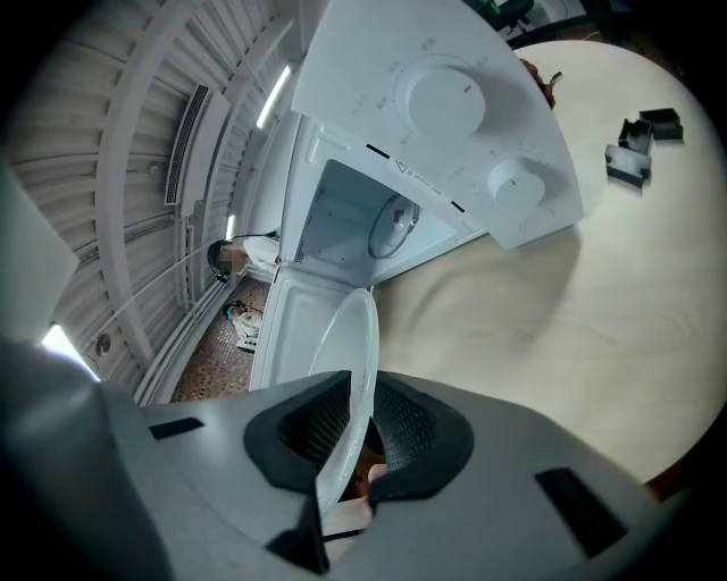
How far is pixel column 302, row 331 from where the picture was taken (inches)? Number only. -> 14.8
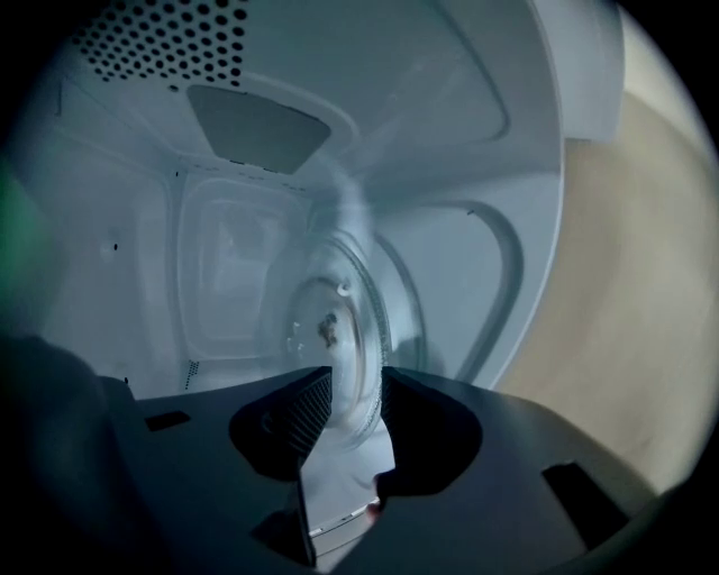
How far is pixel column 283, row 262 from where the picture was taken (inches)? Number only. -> 9.4
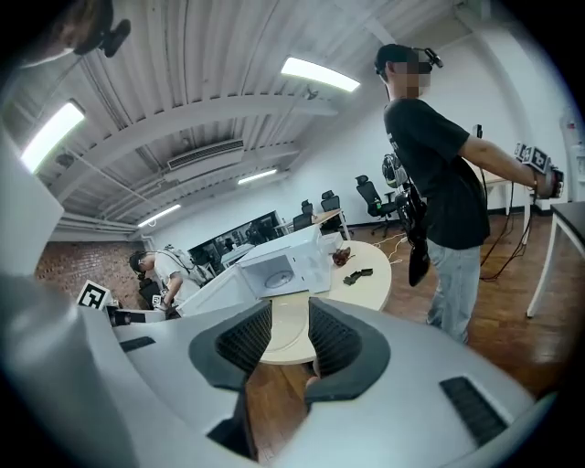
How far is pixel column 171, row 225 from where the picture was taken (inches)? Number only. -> 137.7
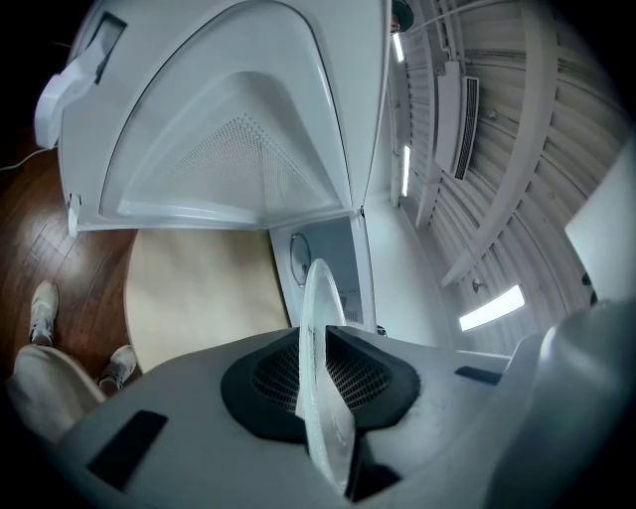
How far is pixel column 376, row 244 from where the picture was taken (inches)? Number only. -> 141.2
